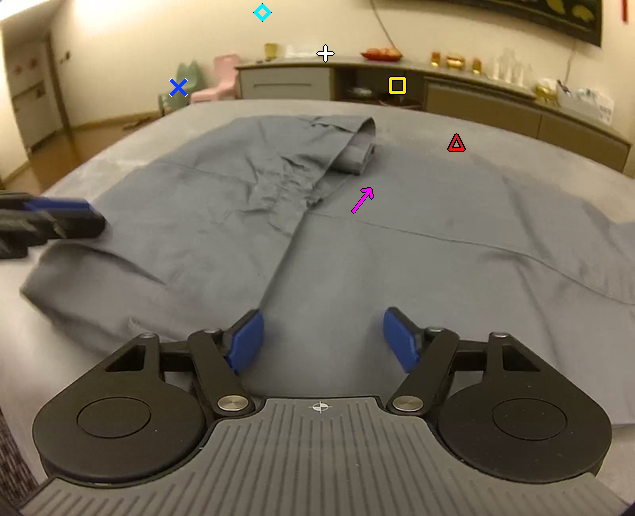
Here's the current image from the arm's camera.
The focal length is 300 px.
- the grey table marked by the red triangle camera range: 0.4m
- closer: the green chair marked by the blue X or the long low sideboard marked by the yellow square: the long low sideboard
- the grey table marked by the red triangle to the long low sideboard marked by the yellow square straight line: 1.3m
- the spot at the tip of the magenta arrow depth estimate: 0.3m
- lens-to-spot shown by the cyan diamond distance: 1.4m
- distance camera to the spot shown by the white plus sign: 1.5m
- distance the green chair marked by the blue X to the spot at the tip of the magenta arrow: 2.5m
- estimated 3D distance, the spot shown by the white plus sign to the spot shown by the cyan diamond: 0.6m
